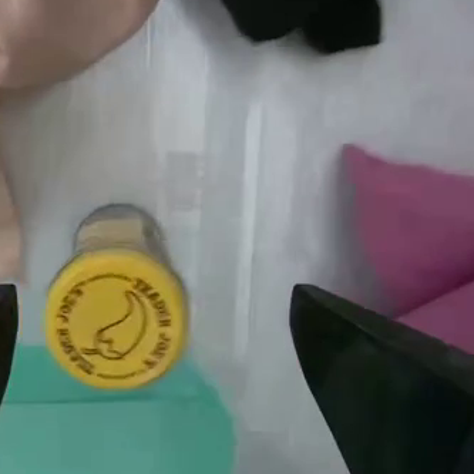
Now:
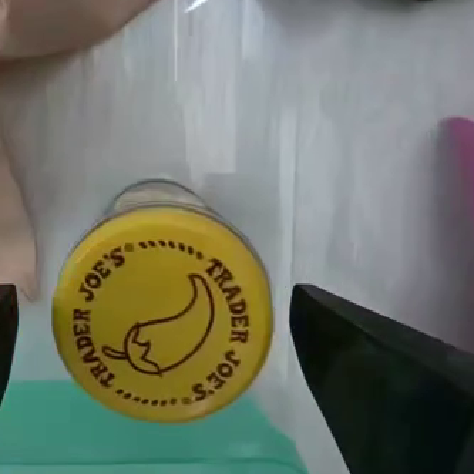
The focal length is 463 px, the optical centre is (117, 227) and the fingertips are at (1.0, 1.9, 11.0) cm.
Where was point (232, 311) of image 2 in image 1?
[156, 307]
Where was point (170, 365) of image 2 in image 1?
[126, 350]
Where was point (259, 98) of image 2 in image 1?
[205, 129]
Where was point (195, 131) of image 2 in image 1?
[156, 158]
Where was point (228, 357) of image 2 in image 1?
[162, 338]
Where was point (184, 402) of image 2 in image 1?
[141, 372]
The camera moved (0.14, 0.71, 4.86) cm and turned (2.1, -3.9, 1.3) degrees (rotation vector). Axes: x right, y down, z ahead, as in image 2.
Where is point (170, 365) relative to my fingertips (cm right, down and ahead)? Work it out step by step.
Match in image 1: (126, 350)
Lens distortion: small
Corrected for the turn = (126, 350) rotated by (-2.1, 3.9, -1.3) degrees = (161, 368)
Shift in x = 161 - 170 = -9 px, too small to triangulate
Estimated depth ≈ 9.8 cm
Right of the camera = (x - centre x) · depth / focal length = (170 - 117) · 9.8 / 463 = 1.1 cm
Down from the camera = (y - centre y) · depth / focal length = (365 - 227) · 9.8 / 463 = 2.9 cm
Offset = (right, down, depth) - fingertips = (1.1, 2.9, 9.8) - (1.0, 1.9, 11.0) = (0.1, 1.0, -1.2) cm
Between the fingers? yes
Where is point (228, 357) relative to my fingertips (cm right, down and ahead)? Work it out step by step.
Match in image 1: (162, 338)
Lens distortion: small
Corrected for the turn = (162, 338) rotated by (-2.1, 3.9, -1.3) degrees = (197, 356)
Shift in x = 197 - 228 = -31 px
Pixels from centre = 197 - 117 = 80 px
Depth = (focal length · move right - pixels from centre · move ahead) / shift = (463 · 0.14 - 80 · 4.86) / (-31) = (64.82 - 388.8) / (-31) = -323.98 / (-31) = 10.5 cm
Right of the camera = (x - centre x) · depth / focal length = (228 - 117) · 10.5 / 463 = 2.5 cm
Down from the camera = (y - centre y) · depth / focal length = (357 - 227) · 10.5 / 463 = 2.9 cm
Offset = (right, down, depth) - fingertips = (2.5, 2.9, 10.5) - (1.0, 1.9, 11.0) = (1.5, 1.0, -0.5) cm
Between the fingers? yes
